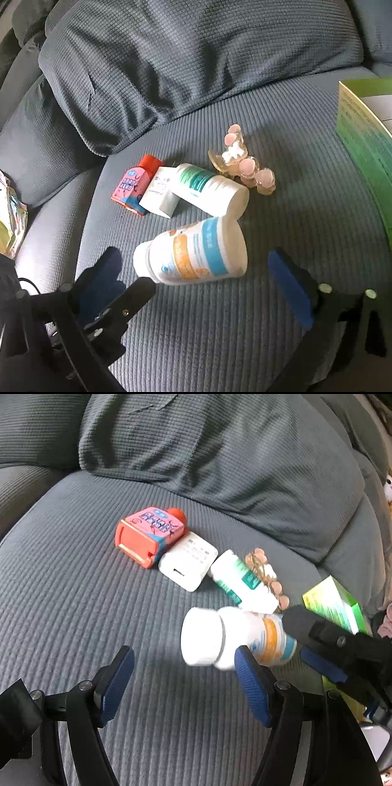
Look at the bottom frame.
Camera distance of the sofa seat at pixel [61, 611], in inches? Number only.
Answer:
4.6
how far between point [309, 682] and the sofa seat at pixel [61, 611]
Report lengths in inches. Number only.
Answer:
11.6
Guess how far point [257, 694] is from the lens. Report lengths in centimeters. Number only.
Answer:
7.4
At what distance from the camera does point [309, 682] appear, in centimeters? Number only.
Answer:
19.7
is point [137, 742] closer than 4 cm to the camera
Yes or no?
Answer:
No.
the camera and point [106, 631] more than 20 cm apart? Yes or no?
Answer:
No.
